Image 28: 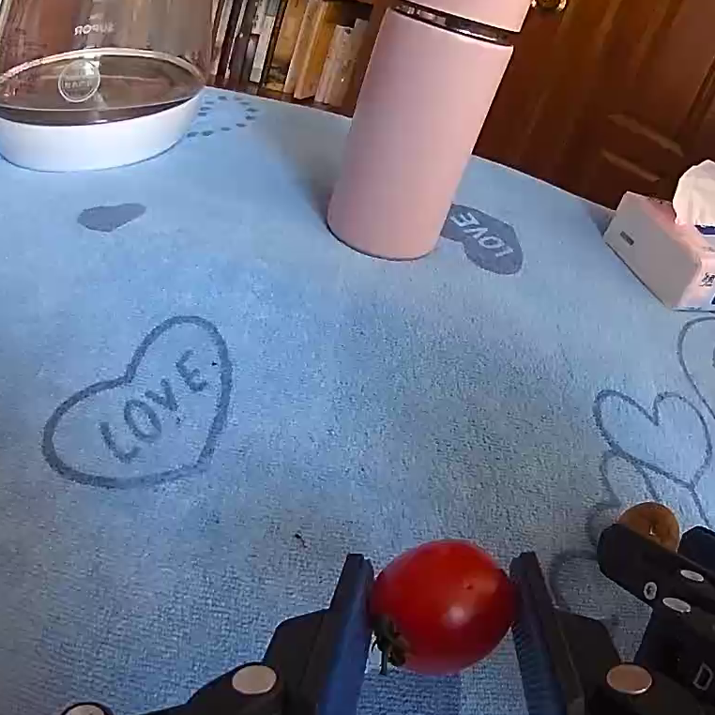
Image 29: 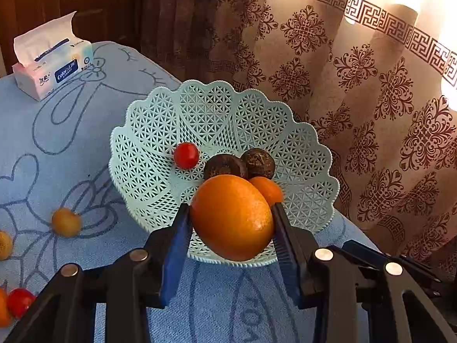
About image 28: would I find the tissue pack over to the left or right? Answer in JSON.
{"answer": "right"}
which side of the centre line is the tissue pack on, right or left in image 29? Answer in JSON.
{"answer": "left"}
